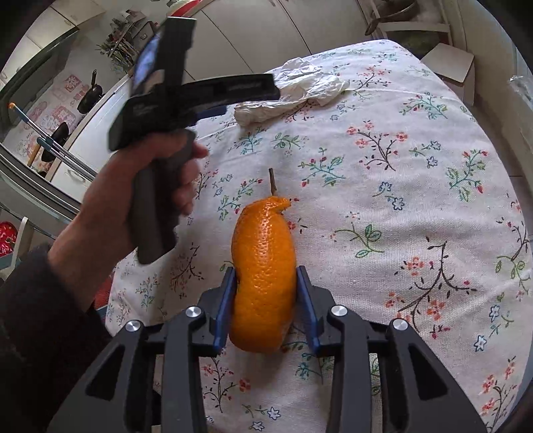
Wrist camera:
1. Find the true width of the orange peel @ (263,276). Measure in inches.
1.3 in
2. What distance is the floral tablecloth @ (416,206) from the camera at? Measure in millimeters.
103 mm
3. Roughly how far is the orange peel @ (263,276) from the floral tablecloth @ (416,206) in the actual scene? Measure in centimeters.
10.3 cm
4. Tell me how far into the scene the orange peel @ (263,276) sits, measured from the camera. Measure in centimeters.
10.4 cm
